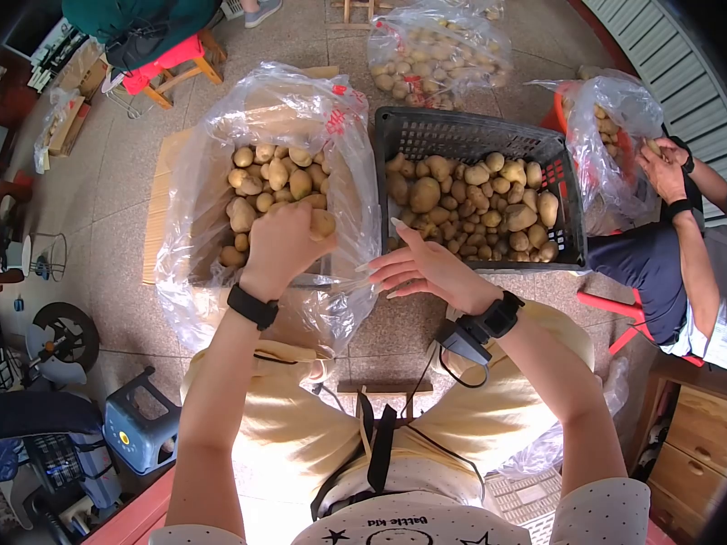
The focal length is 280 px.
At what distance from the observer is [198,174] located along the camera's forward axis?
48.9cm

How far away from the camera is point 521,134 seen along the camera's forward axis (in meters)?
0.521

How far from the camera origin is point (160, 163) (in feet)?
1.642

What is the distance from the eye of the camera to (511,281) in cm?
76.4

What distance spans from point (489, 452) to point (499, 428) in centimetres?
5.8

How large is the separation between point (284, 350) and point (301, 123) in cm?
45.4

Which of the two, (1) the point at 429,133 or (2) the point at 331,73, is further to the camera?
(1) the point at 429,133

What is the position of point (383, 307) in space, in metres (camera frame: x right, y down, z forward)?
(0.055, 0.096, 0.780)

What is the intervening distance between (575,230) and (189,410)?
0.775 meters

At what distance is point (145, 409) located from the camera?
756 millimetres

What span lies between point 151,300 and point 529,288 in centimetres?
128.0

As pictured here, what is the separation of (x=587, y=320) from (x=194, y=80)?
181.6 cm

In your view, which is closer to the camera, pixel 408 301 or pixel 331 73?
pixel 331 73

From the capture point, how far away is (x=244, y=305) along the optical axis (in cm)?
26.9

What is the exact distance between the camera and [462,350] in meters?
0.294

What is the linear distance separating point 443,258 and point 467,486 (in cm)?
38.7

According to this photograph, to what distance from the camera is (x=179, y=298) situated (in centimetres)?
50.6

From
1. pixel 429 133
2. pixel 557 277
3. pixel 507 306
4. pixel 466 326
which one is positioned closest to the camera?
pixel 507 306

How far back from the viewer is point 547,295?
2.512ft

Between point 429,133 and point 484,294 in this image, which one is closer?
point 484,294

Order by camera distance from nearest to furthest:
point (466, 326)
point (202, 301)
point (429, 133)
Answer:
point (466, 326) → point (202, 301) → point (429, 133)

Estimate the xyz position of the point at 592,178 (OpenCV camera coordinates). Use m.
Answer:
(0.572, -0.241, 0.494)

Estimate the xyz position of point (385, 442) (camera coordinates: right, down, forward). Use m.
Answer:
(0.042, 0.296, 0.425)
